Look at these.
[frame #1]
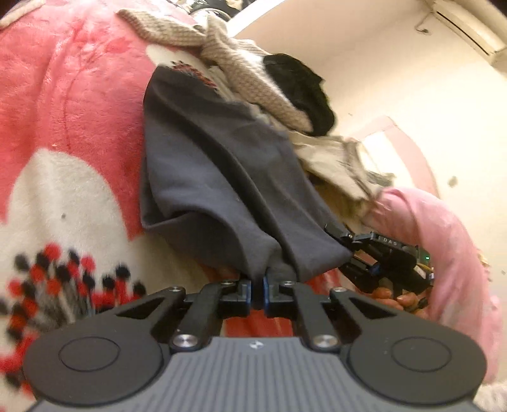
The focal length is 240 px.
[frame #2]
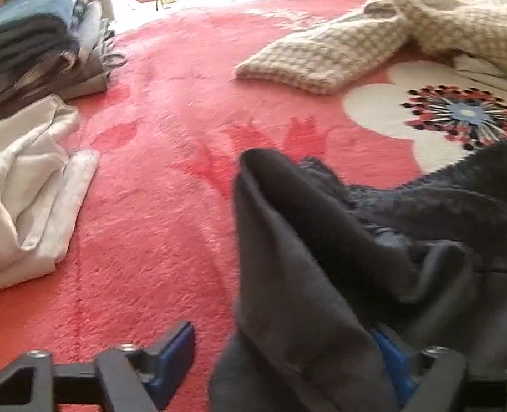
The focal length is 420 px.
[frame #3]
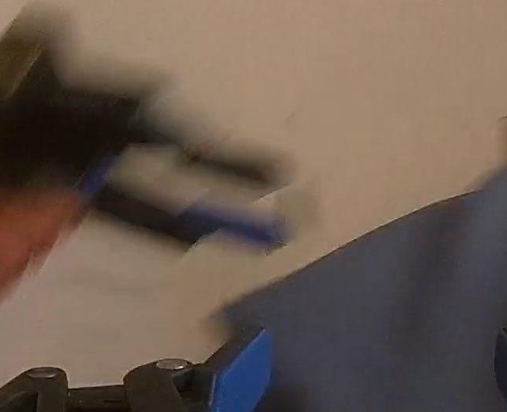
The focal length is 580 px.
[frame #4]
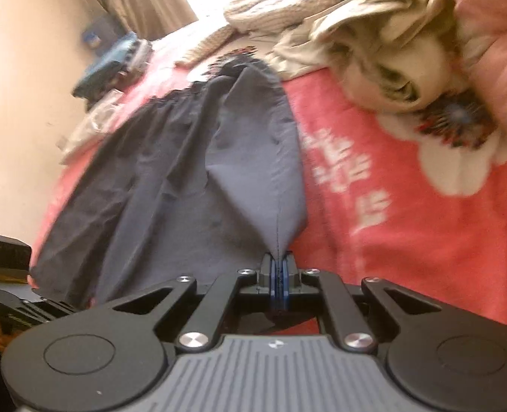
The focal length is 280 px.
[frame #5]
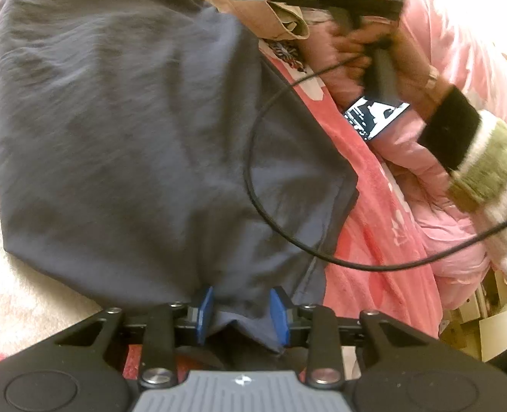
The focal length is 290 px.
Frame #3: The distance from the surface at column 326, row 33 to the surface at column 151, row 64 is 31.9 cm.
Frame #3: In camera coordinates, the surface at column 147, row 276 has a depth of 105.5 cm.
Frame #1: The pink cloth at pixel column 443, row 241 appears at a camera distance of 44.6 cm.
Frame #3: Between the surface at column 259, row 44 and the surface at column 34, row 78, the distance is 77.0 cm.
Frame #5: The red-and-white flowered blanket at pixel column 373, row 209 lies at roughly 37.3 cm from the camera.
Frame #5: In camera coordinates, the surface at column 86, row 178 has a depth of 12.3 cm.
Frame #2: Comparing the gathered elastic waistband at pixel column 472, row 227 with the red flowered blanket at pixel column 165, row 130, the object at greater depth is the red flowered blanket.
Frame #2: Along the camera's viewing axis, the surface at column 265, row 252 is 16.3 cm out.
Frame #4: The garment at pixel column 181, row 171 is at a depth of 38.3 cm.
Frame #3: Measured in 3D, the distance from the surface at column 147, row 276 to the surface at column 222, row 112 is 32.4 cm.
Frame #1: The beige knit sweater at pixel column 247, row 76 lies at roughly 44.8 cm from the camera.
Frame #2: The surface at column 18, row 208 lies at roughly 23.7 cm from the camera.
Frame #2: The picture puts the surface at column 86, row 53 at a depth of 42.4 cm.
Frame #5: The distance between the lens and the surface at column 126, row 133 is 14.7 cm.
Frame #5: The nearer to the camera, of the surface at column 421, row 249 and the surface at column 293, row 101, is the surface at column 293, row 101.
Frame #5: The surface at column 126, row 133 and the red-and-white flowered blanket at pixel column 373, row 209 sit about 33.1 cm from each other.
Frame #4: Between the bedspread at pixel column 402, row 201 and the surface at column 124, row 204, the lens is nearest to the bedspread at pixel column 402, row 201.
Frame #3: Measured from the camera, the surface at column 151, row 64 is 94.6 cm away.
